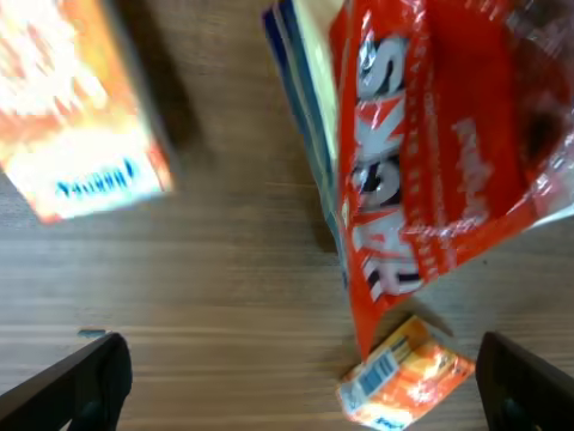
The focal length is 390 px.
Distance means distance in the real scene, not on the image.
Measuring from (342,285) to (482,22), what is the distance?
0.490ft

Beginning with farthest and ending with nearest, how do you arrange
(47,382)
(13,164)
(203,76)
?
(203,76) > (13,164) > (47,382)

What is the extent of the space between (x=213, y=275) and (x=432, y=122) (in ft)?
0.43

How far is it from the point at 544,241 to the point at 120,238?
0.23 m

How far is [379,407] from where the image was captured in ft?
0.75

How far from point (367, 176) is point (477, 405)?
0.28 meters

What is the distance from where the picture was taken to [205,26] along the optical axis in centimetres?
14.1

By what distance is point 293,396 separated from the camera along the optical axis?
0.26 m

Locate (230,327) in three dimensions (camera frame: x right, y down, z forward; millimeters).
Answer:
(-31, 62, 215)

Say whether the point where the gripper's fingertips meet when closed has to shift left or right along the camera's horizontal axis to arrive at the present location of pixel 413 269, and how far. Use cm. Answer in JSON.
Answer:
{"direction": "right", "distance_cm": 3.7}

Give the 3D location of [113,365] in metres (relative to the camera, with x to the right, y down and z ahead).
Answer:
(-0.039, 0.034, 0.089)

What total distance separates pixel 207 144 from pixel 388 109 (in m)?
0.08

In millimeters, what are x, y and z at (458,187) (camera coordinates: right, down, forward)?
(48, -8, 106)

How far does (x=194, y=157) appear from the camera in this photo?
16.4 cm

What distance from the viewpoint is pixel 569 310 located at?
0.848ft

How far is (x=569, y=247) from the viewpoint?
22.7 centimetres

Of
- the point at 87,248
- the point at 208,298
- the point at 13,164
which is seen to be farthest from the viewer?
the point at 208,298

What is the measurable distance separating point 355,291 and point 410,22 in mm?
81

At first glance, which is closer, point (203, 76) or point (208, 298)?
point (203, 76)

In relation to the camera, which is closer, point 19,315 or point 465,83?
point 465,83

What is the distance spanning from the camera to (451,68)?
0.10 m

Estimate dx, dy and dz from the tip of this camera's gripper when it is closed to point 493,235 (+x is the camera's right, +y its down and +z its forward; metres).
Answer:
(0.055, -0.028, 0.012)

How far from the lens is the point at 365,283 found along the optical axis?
0.13m

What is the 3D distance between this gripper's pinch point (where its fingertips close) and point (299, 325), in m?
0.13

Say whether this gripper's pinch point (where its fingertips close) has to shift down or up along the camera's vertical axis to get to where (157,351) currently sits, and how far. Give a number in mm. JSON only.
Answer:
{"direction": "down", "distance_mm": 40}

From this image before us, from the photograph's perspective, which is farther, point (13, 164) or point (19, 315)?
point (19, 315)

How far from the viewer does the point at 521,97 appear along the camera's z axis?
0.309 ft
